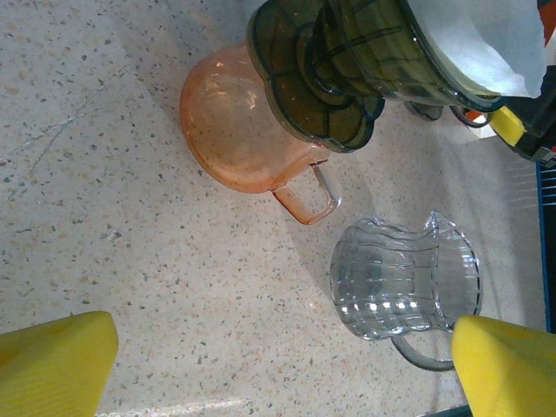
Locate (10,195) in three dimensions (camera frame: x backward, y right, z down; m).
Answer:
(-0.169, -0.135, -0.007)

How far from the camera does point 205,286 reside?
0.23 meters

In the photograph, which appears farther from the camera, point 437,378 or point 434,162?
point 434,162

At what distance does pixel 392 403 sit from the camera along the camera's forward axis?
332 mm

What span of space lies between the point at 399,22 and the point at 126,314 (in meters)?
0.20

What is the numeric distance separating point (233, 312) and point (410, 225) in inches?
9.52

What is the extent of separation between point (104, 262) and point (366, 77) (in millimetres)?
169

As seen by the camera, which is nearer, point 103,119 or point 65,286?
point 65,286

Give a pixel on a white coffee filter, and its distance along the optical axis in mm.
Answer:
(473, 44), 100 mm

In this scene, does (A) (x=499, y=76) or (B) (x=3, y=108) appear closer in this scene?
(A) (x=499, y=76)

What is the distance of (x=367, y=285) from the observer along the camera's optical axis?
256 millimetres

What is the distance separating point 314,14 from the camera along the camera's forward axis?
181 mm

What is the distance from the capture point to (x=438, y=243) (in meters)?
0.22

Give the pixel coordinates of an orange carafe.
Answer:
(247, 138)

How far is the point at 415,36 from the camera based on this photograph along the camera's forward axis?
4.10 inches

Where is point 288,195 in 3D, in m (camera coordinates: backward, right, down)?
(-0.241, 0.008, -0.009)

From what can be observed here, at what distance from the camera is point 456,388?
409 mm

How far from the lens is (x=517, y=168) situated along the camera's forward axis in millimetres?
627

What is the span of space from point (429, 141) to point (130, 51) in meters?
0.36
